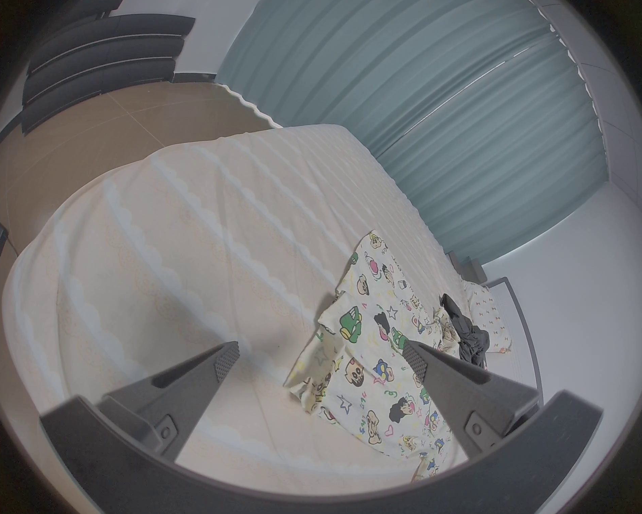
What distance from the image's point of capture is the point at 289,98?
1095 millimetres

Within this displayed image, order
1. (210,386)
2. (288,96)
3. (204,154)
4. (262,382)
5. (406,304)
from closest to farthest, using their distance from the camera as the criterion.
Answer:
(210,386), (262,382), (204,154), (406,304), (288,96)

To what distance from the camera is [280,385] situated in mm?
146

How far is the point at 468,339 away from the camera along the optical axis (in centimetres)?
56.3

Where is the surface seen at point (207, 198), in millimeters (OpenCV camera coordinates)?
(-141, -73, 188)

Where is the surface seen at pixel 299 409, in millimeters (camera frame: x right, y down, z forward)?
(-22, 155, 142)

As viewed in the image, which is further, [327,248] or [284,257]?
[327,248]

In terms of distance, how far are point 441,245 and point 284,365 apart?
1926 mm

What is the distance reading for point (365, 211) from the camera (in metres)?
0.480

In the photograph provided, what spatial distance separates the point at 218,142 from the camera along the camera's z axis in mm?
243

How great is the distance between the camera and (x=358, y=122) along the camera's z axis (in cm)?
110.7

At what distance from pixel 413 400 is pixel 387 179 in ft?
3.475

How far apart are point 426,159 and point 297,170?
130.2 centimetres

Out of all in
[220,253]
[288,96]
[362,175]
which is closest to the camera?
[220,253]

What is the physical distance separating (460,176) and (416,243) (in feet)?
3.278

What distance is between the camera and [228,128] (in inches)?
37.42

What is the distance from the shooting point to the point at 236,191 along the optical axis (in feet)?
0.732

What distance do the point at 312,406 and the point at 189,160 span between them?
34.2 cm

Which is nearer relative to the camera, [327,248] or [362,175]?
[327,248]

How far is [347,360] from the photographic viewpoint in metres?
0.201

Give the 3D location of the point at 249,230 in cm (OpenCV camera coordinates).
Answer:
(-9.0, -3.3, 21.0)

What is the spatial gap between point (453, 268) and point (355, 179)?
1.307 metres

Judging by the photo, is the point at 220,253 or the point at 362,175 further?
the point at 362,175
